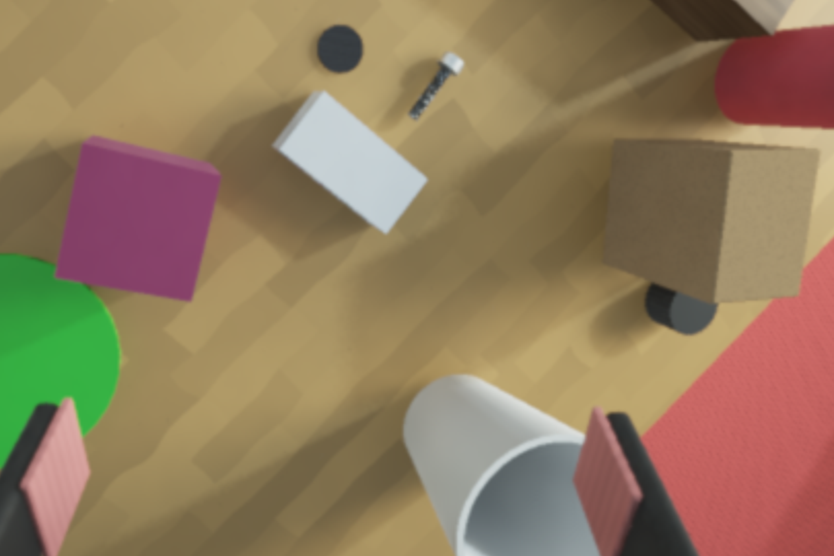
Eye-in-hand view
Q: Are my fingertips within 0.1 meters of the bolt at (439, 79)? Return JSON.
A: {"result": false}
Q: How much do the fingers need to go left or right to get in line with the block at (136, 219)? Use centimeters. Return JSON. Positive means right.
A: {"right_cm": -7}
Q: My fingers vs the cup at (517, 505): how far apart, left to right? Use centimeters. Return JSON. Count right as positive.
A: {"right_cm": 9}
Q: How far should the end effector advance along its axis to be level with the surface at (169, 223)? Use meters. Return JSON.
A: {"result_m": 0.14}
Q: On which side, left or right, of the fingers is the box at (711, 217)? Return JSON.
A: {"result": "right"}
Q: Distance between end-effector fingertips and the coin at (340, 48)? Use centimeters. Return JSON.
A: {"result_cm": 23}
